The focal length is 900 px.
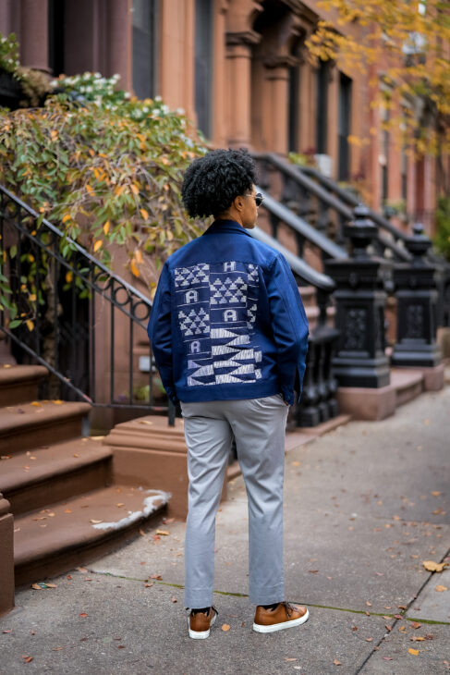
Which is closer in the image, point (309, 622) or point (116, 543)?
point (309, 622)

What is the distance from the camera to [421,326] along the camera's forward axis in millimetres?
11766

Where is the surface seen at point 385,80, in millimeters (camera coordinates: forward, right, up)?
(18016, 3217, 5131)

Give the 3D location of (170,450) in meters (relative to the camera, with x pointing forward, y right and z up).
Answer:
(5.65, -0.34, -0.71)

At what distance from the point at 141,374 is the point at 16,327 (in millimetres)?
2018

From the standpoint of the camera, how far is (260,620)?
155 inches

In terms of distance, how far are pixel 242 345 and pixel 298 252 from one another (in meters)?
8.16

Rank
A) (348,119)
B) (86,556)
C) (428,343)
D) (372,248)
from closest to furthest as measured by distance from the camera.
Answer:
(86,556)
(428,343)
(372,248)
(348,119)

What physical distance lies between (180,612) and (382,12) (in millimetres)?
10136

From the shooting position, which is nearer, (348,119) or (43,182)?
(43,182)

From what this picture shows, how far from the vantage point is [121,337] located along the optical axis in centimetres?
852

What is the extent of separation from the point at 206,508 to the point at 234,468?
3045 millimetres

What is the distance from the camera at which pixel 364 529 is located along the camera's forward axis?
5.57m

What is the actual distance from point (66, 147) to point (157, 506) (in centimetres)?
290

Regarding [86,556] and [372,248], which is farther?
[372,248]

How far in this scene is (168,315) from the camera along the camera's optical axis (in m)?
3.88

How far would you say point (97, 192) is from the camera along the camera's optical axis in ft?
21.5

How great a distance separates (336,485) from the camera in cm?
667

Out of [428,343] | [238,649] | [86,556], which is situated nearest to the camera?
[238,649]

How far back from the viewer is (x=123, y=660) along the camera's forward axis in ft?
12.0

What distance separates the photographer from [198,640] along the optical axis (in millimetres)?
3895

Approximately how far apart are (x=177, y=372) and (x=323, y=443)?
4.54 meters

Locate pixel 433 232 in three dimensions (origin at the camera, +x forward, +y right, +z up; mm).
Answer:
(25188, 5842, 2934)
